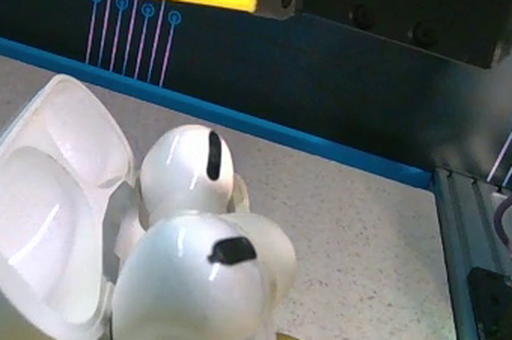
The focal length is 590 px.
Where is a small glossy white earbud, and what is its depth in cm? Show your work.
Location: (187, 169)
Edge pixels: (140, 178), (232, 165)
Size in pixels = √((232 − 140)² + (178 − 165)²) = 93 px
True size ≈ 1.5 cm
Distance from the camera = focal length × true size / size in pixels = 590 × 1.5 / 93 = 9.5 cm
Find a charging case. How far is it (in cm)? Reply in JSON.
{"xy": [20, 259], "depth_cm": 6.0}
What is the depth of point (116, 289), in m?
0.064
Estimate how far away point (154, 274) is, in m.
0.057
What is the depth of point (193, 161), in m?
0.091
